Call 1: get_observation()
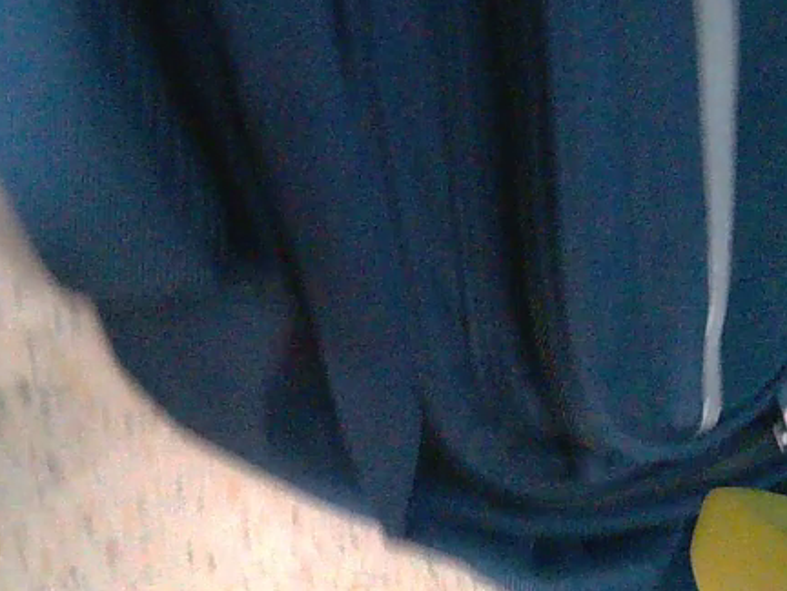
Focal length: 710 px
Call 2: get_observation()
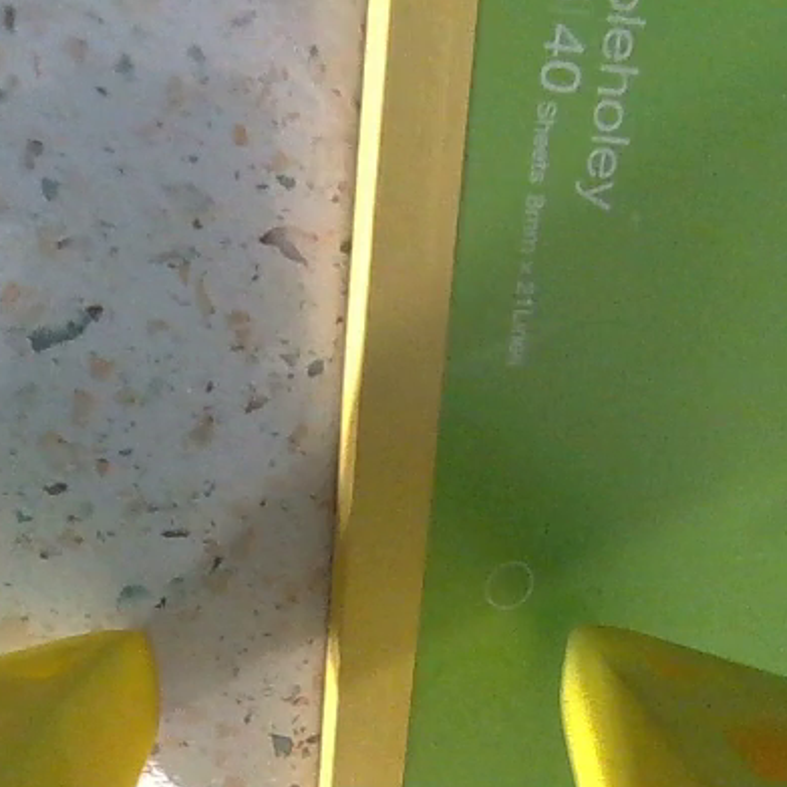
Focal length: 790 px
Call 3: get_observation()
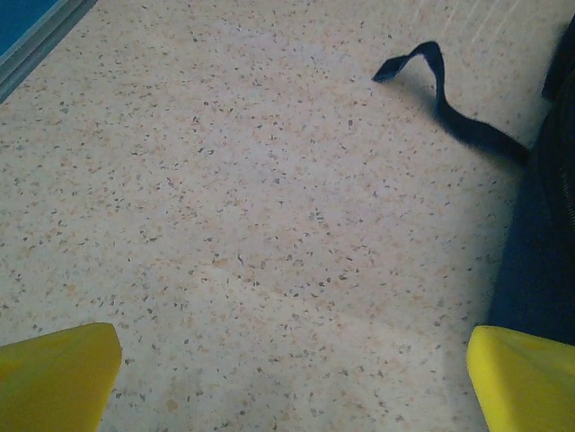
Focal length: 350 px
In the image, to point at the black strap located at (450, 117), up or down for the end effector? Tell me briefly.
Go up.
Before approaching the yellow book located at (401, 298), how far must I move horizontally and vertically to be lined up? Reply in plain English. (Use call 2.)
0.5 centimetres right and 4.2 centimetres up to line up with the yellow book located at (401, 298).
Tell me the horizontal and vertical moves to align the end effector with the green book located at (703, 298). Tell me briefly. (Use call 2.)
The move is 4.2 centimetres right and 3.9 centimetres up.
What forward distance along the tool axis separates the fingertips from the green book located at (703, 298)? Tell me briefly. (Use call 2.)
2.1 centimetres more.
